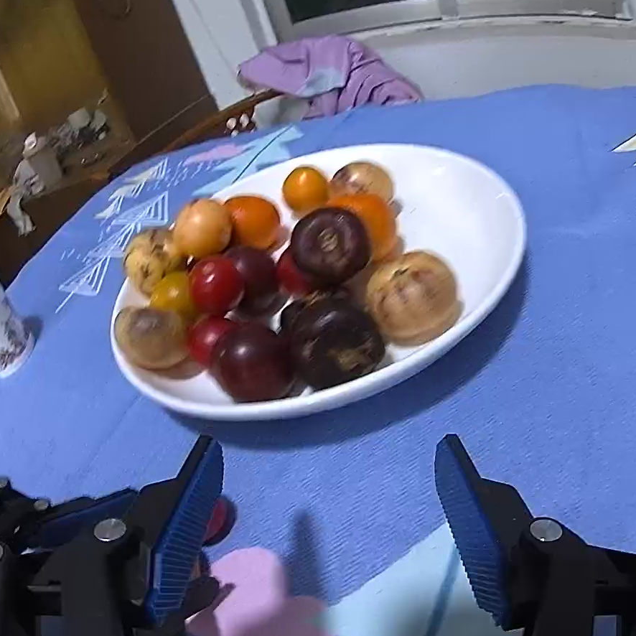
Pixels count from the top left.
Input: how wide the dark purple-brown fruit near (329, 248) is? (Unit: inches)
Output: The true width of the dark purple-brown fruit near (329, 248) is 1.5 in.
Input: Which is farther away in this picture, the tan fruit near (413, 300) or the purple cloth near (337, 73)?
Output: Of the tan fruit near (413, 300) and the purple cloth near (337, 73), the more remote from the camera is the purple cloth.
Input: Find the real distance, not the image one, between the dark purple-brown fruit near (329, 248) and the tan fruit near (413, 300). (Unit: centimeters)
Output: The distance separating the dark purple-brown fruit near (329, 248) and the tan fruit near (413, 300) is roughly 5.3 cm.
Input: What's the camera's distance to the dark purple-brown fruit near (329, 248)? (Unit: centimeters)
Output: Relative to the camera, the dark purple-brown fruit near (329, 248) sits at a depth of 21.5 cm.
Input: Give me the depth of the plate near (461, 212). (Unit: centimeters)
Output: Along the camera's viewing axis, the plate near (461, 212) is 26.9 cm out.
